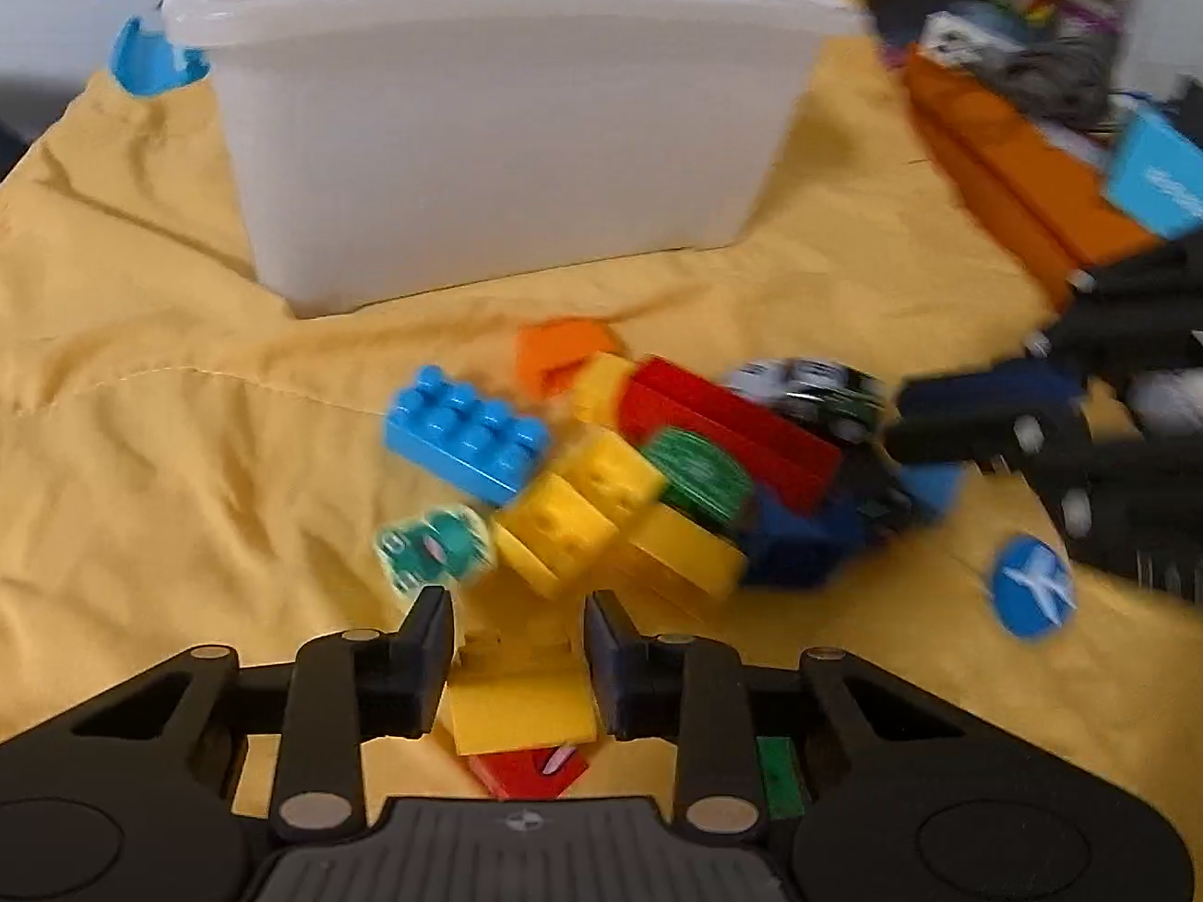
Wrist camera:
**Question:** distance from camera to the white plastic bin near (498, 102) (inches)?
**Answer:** approx. 8 in

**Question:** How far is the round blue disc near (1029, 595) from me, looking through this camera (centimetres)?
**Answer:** approx. 19 cm

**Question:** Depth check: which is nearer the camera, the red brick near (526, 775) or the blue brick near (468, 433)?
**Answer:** the red brick

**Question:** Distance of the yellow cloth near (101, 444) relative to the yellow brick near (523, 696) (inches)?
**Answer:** approx. 6 in

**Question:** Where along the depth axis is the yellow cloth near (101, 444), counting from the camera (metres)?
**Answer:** approx. 0.21 m

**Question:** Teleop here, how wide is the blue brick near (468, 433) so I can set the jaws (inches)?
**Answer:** approx. 1 in

